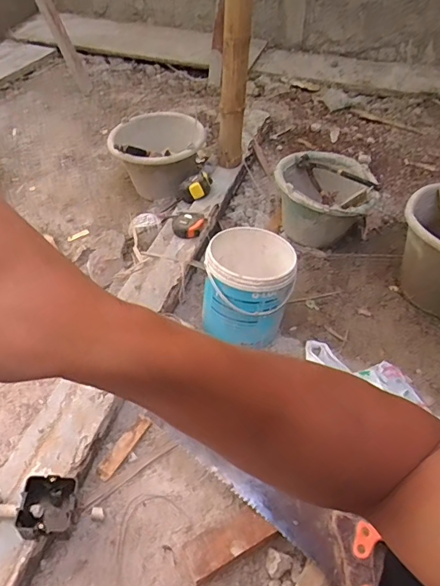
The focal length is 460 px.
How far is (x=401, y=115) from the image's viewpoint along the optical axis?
210.4cm

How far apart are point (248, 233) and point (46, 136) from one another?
1010 mm

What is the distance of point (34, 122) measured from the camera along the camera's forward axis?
5.558ft

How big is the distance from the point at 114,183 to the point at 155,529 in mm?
979

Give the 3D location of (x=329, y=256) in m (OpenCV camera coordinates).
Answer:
(0.274, -0.090, 1.153)

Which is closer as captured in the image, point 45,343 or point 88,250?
point 45,343

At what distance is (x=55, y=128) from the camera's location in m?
1.655

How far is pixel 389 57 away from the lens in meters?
2.433

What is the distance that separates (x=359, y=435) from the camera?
0.895ft

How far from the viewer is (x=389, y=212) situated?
4.365 feet

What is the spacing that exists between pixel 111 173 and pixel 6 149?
1.414 feet

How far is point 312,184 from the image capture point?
4.018 feet

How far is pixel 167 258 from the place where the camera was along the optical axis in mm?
1019

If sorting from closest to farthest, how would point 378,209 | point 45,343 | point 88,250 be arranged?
point 45,343, point 88,250, point 378,209

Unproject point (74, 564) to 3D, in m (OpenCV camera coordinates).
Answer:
(-0.203, 0.378, 0.641)

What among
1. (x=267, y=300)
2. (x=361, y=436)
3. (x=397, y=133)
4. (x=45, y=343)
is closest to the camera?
(x=45, y=343)

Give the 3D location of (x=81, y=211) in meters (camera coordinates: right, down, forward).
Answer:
(-0.378, -0.225, 1.264)

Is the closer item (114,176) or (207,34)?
(114,176)

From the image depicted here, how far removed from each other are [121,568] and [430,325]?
0.746 meters

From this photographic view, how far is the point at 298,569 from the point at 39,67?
2.197 m

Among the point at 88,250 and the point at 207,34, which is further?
the point at 207,34

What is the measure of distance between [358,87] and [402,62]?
0.492 meters

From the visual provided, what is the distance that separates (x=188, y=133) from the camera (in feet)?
3.895
